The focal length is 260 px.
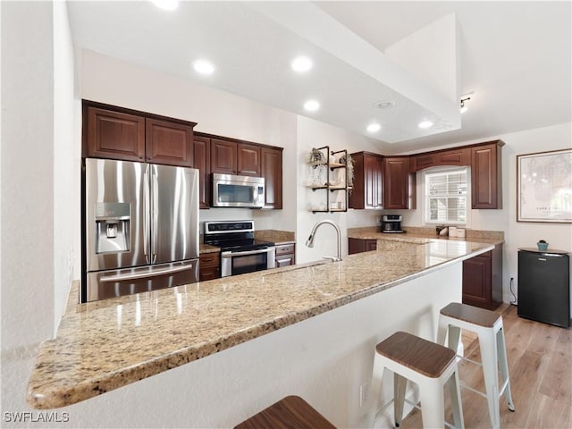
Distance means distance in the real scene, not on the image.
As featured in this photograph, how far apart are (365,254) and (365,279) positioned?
0.77 meters

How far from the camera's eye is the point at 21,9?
577 millimetres

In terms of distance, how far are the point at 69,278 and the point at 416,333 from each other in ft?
6.55

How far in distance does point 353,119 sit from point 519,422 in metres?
2.33

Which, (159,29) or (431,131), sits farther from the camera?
(431,131)

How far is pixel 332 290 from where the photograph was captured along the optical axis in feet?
3.45

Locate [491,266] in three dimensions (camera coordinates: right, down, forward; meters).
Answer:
(2.75, 0.70, 3.51)

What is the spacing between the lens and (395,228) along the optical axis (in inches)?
194

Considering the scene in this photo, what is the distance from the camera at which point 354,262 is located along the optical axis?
1.65 metres

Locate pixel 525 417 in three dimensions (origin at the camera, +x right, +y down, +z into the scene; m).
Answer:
(1.61, 1.36, 1.76)

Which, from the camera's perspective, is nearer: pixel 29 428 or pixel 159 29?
pixel 29 428

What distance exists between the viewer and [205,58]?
119 centimetres

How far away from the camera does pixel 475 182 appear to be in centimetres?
387

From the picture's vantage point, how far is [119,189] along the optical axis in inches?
90.2

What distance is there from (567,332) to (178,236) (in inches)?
173

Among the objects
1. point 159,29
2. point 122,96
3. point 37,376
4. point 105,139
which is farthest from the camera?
point 122,96

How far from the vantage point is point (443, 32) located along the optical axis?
1969 mm

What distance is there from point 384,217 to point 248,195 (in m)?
2.79

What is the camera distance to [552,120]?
3.36 metres

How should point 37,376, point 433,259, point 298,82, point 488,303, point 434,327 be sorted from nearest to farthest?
1. point 37,376
2. point 298,82
3. point 433,259
4. point 434,327
5. point 488,303

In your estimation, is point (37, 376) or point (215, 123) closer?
point (37, 376)

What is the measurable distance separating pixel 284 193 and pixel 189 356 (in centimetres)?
349

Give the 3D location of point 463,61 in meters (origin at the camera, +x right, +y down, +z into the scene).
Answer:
(1.67, -1.44, 2.46)
